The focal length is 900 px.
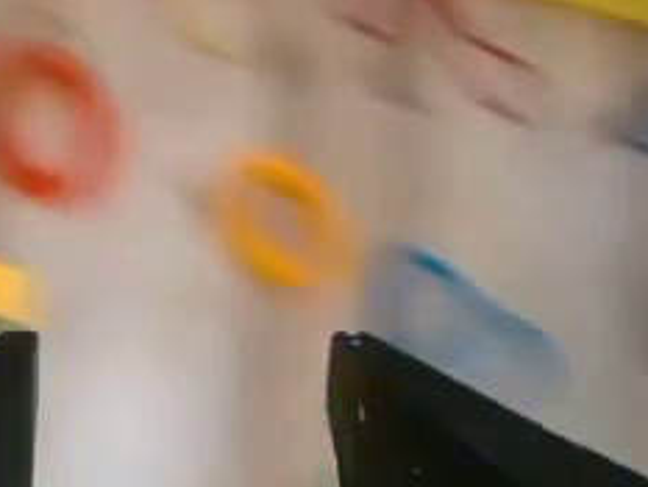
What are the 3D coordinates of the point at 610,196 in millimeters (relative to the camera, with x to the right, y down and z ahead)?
(119, -21, 431)

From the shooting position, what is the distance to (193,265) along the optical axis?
0.319 meters

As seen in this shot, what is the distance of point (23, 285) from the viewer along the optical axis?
0.886ft

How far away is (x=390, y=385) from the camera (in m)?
0.092

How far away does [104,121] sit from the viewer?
1.028ft

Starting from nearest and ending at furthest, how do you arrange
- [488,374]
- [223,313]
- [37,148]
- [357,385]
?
[357,385], [37,148], [223,313], [488,374]

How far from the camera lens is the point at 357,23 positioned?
385 mm

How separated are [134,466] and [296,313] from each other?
0.082 m

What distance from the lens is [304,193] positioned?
0.348 metres

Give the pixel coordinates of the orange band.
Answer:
[45,121]

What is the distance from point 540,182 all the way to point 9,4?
0.767ft

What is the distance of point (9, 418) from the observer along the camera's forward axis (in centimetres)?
8.1

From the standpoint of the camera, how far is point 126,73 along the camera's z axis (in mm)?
323

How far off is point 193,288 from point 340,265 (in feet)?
0.202

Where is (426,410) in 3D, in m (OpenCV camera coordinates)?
(0.009, 0.015, 0.086)

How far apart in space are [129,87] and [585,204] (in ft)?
0.681

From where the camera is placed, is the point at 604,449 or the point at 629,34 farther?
the point at 629,34

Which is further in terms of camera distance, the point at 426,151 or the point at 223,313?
the point at 426,151
